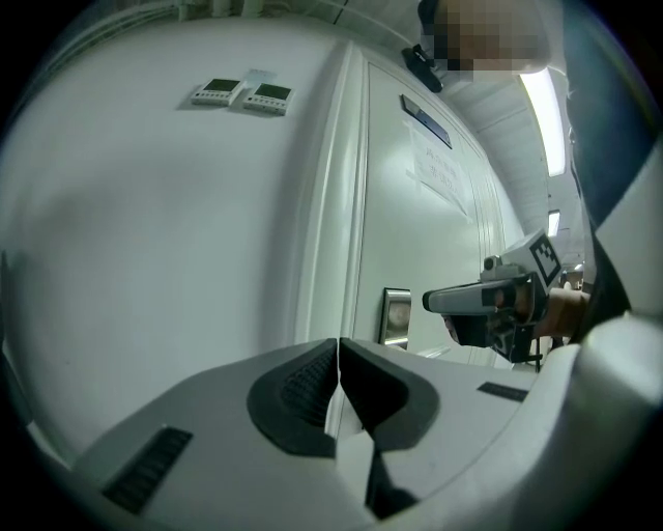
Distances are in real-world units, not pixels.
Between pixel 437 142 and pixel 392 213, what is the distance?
18.48 inches

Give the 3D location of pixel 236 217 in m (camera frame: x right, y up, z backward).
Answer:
(-0.136, 0.065, -0.196)

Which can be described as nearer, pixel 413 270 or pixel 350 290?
pixel 350 290

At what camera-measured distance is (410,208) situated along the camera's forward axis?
1.107ft

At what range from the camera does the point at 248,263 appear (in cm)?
19.8

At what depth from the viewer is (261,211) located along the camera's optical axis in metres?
0.21

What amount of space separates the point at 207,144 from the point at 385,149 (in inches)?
14.82

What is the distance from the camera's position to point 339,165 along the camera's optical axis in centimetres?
24.2

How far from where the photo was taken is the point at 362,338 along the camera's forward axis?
0.27 meters

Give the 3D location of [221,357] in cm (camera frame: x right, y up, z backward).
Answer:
(-15.6, -13.1, -17.1)

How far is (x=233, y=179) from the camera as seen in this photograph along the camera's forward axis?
0.20 meters

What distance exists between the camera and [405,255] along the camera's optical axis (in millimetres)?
318

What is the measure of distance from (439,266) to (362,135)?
0.37m

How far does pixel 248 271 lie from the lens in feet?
0.65

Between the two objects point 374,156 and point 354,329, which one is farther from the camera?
point 374,156

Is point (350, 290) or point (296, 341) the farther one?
point (350, 290)

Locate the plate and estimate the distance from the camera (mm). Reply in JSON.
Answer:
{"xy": [396, 316], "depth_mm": 285}

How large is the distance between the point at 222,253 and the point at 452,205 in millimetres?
615
